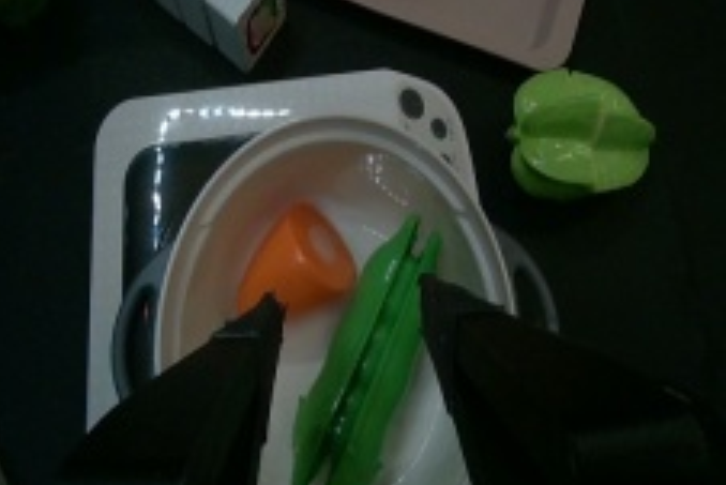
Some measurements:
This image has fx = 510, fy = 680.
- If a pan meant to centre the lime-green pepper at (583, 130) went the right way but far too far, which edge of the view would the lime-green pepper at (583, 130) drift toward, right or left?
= left
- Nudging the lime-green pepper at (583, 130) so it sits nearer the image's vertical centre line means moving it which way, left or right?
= left
